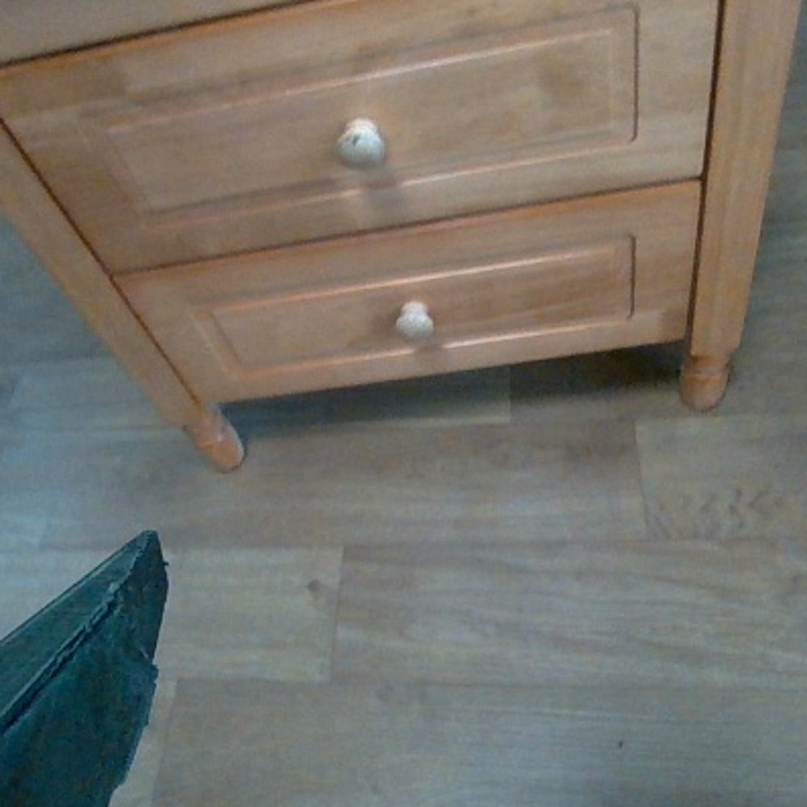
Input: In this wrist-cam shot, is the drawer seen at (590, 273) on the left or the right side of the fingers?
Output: Right!
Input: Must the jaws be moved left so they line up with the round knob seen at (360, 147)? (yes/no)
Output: Yes
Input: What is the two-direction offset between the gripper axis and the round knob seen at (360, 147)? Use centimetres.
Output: Move 4 cm left and 4 cm down.
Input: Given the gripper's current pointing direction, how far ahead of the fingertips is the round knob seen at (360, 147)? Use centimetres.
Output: Around 35 cm forward.
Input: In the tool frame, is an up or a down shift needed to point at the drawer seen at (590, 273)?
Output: Move down.
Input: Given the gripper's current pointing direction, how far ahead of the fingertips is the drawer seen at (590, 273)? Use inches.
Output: Around 16 in to go.
